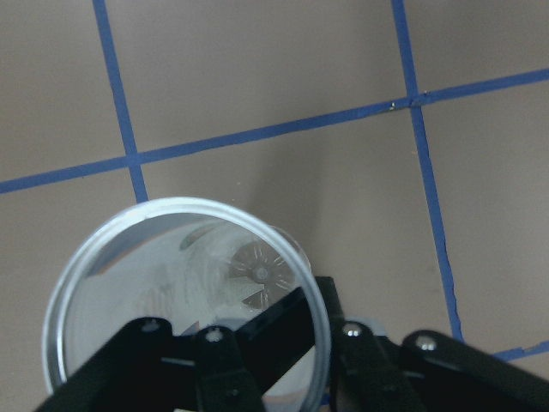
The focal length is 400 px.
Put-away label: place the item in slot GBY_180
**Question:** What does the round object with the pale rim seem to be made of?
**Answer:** It looks like clear plastic or glass.

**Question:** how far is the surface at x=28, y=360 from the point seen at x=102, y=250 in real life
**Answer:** Approximately 246 mm.

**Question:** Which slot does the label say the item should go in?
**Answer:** Slot GBY_180

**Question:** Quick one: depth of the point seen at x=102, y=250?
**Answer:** Approximately 170 mm.

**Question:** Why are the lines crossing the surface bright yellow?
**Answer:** The lines are actually blue, not yellow.

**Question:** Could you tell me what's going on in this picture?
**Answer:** A black gripper with silver screws reaches in from the bottom, next to a round, see-through object with a pale rim. Behind it is a flat brownish-grey surface crossed by blue lines that form a grid.

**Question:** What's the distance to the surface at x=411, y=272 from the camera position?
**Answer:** Approximately 346 mm.

